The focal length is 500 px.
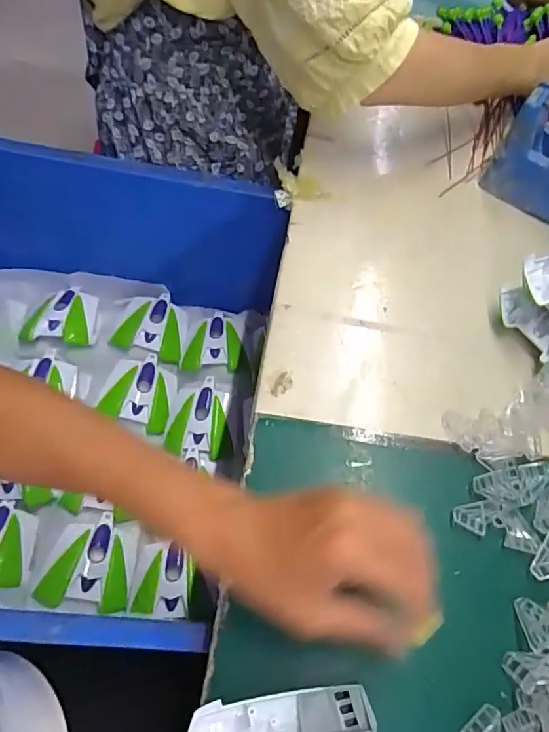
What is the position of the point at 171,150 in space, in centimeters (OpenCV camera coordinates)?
(-12.2, -26.6, 66.9)

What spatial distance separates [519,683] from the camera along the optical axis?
0.29 m

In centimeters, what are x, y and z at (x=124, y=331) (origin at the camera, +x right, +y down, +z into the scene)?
(-20.0, -4.4, 72.8)

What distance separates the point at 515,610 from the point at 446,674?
2.60 inches

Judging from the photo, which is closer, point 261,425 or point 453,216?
point 261,425

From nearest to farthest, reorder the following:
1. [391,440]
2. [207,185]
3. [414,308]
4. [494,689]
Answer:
[494,689]
[391,440]
[414,308]
[207,185]

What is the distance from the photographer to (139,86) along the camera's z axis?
63.6cm

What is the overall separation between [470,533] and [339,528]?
154 mm

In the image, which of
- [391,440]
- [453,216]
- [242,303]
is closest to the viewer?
[391,440]

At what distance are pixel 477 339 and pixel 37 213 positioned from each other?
0.56 m

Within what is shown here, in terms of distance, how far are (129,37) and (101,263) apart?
27.1 cm

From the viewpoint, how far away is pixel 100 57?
65.1 cm

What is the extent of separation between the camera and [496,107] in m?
0.61

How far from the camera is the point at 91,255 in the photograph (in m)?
0.74

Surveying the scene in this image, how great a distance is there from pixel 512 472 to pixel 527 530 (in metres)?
0.05

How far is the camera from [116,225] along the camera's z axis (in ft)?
2.26

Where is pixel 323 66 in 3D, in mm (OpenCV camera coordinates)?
(48, -272, 478)

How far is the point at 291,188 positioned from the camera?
1.727 ft

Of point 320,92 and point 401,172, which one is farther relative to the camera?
point 401,172

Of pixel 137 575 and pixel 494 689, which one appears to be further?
pixel 137 575

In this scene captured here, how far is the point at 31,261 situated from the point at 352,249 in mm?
477

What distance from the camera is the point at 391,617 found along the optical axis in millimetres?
262

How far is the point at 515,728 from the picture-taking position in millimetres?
282
